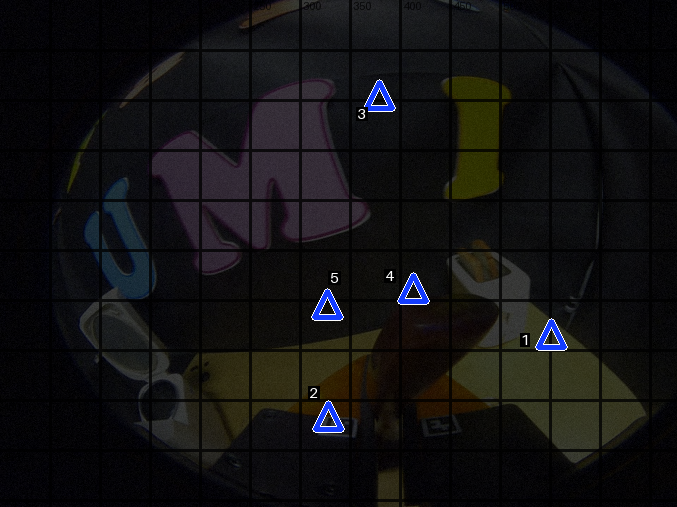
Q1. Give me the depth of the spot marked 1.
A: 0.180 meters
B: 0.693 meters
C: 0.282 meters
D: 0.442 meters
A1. C

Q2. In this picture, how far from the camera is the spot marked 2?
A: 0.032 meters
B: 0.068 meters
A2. B

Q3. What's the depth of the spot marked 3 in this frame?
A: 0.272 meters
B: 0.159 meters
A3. A

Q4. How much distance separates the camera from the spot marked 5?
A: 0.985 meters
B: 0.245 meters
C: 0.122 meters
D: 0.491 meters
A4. D

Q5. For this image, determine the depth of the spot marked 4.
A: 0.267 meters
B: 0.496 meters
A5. B

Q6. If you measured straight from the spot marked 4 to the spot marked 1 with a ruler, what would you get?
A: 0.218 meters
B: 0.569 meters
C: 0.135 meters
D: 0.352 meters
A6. D

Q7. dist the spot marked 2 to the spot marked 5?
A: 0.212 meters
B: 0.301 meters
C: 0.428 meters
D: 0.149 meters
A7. C

